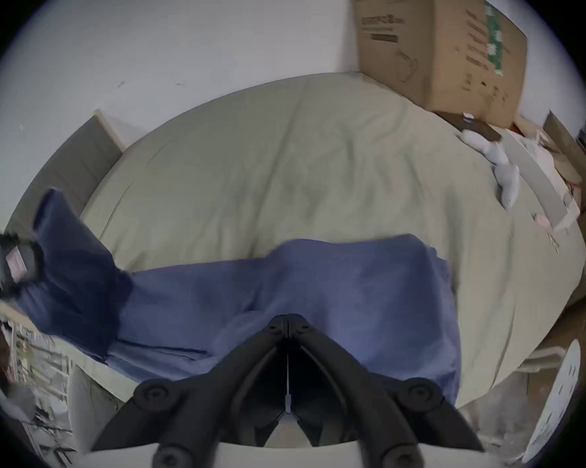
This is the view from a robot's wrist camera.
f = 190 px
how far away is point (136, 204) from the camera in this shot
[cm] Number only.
35.1
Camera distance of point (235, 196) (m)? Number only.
0.282
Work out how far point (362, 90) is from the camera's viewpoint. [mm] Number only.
489
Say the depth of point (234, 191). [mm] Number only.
289
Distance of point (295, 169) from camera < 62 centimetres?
Yes
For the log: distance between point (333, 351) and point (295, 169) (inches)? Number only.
10.6
